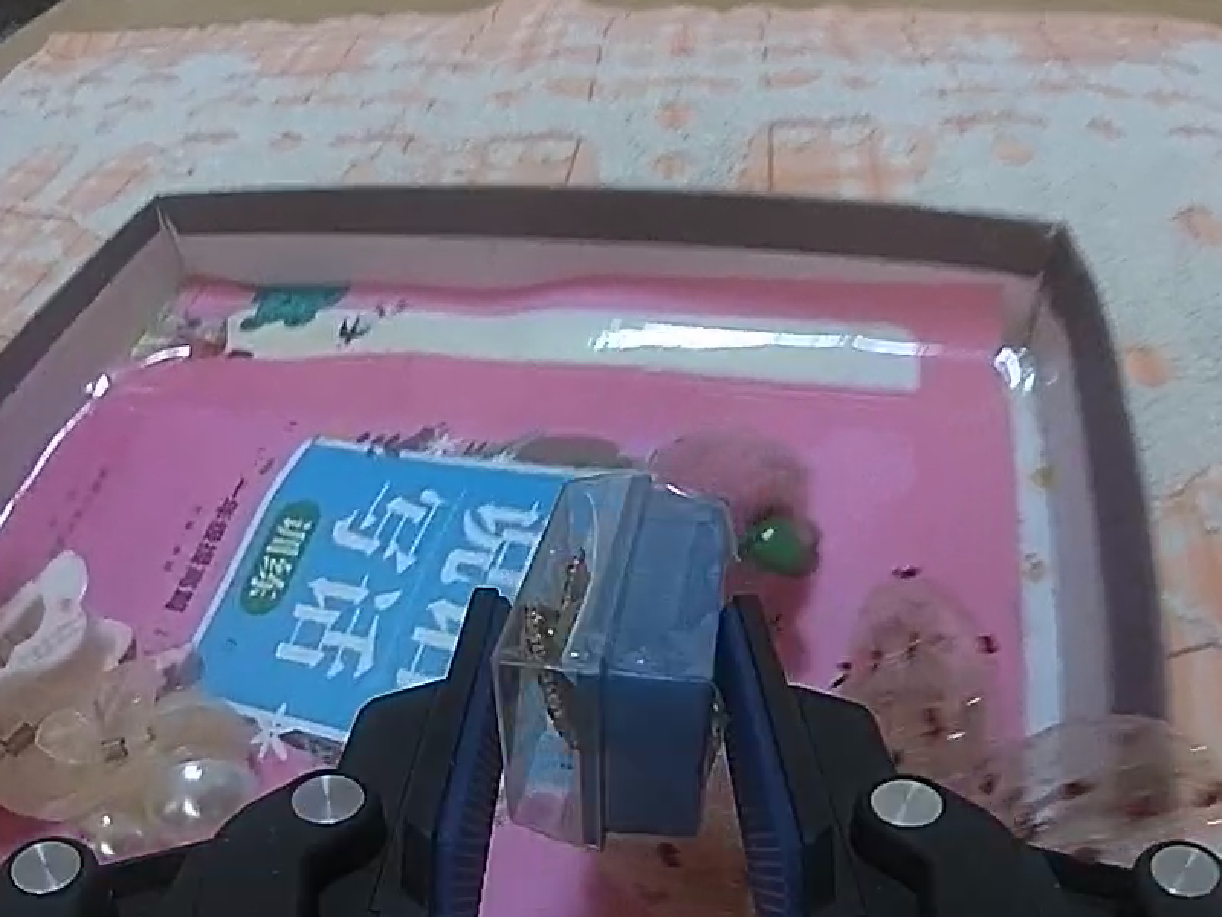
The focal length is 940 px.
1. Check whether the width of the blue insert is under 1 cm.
no
